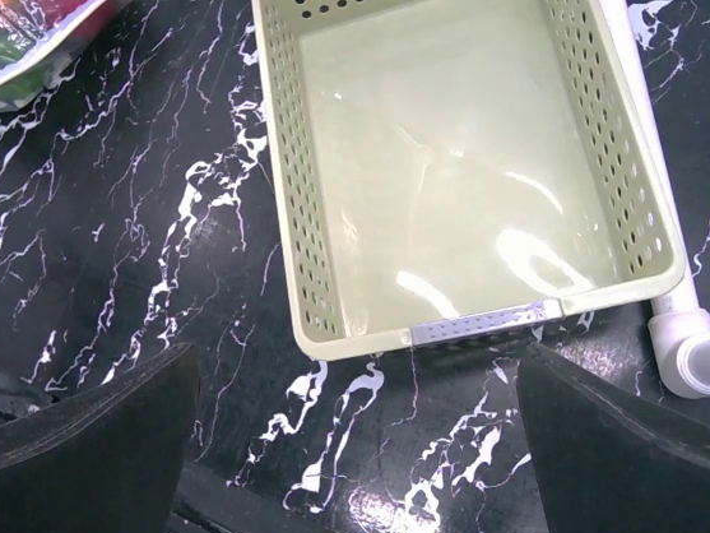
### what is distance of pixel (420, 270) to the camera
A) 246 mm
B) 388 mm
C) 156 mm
B

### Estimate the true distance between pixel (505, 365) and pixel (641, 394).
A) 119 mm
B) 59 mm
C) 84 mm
C

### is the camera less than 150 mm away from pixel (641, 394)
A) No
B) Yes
A

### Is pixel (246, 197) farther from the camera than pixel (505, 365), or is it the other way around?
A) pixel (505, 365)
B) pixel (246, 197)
B

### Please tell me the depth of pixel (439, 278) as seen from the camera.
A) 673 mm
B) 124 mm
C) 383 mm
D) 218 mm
C

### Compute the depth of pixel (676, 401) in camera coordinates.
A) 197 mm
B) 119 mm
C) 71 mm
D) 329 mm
D

